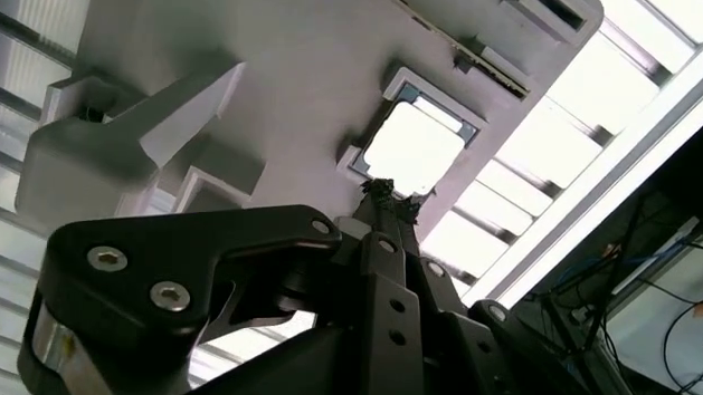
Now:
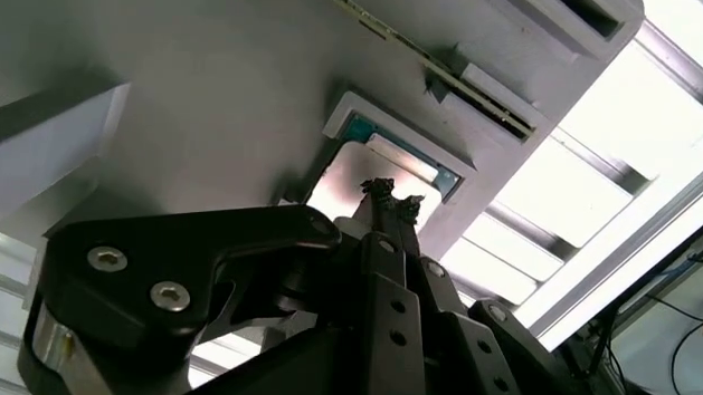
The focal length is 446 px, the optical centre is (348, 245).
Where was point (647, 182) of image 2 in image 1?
[612, 137]
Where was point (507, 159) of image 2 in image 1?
[511, 115]
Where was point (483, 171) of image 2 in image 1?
[493, 125]
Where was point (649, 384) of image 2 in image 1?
[643, 365]
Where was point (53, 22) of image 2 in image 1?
[197, 18]
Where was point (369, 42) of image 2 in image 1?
[416, 33]
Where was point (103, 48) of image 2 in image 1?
[230, 36]
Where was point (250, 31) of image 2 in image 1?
[334, 25]
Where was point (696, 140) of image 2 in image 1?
[647, 105]
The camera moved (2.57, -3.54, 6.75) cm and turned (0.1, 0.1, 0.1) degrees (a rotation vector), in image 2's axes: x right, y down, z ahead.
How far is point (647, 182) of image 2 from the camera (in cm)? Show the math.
Same point in image 1: (612, 137)
Lens distortion: small
Without the rotation = (612, 137) rotated by (-0.1, -0.1, -0.1) degrees = (611, 137)
Disparity in y = 137 − 182 = -45 px
Pixels from centre = 137 − 245 = -108 px
Depth = (focal length × move down − pixels from centre × move ahead) / disparity = (446 × (-3.54) − (-108) × 6.75) / (-45) = (-1578.84 − (-729)) / (-45) = -849.84 / (-45) = 18.9 cm
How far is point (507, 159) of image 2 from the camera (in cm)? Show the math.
Same point in image 1: (511, 115)
Lens distortion: small
Without the rotation = (511, 115) rotated by (-0.1, -0.1, -0.1) degrees = (510, 116)
Disparity in y = 116 − 159 = -43 px
Pixels from centre = 116 − 245 = -129 px
Depth = (focal length × move down − pixels from centre × move ahead) / disparity = (446 × (-3.54) − (-129) × 6.75) / (-43) = (-1578.84 − (-870.75)) / (-43) = -708.09 / (-43) = 16.5 cm
